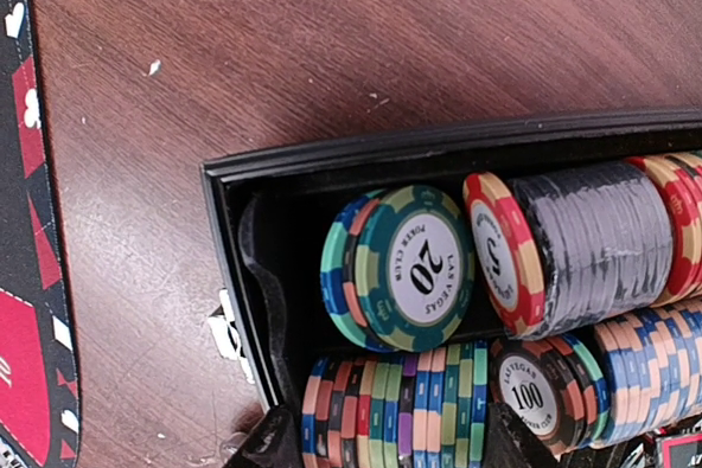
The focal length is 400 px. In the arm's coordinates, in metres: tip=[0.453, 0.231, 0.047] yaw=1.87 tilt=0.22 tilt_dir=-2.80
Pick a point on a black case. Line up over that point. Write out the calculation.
Black case: pixel (275, 200)
Where the gripper would land: (392, 425)
Gap right in the image: about -0.027 m
Gap up in the image: about 0.056 m
Image right, in the arm's axes = (cos(yaw), sin(yaw)) = (cos(1.87), sin(1.87)) = (-0.295, 0.956)
Image up, in the arm's axes = (-sin(yaw), cos(yaw)) = (-0.956, -0.295)
Move = gap right * image right + gap up * image up = -0.027 * (-0.295, 0.956) + 0.056 * (-0.956, -0.295) = (-0.046, -0.042) m
Target = tip + move = (0.453, 0.231) + (-0.046, -0.042) = (0.407, 0.189) m
Length of the move = sqrt((-0.046)^2 + (-0.042)^2) = 0.062 m
Lined up before the move (within 0.02 m)? 0.062 >= 0.02, so no
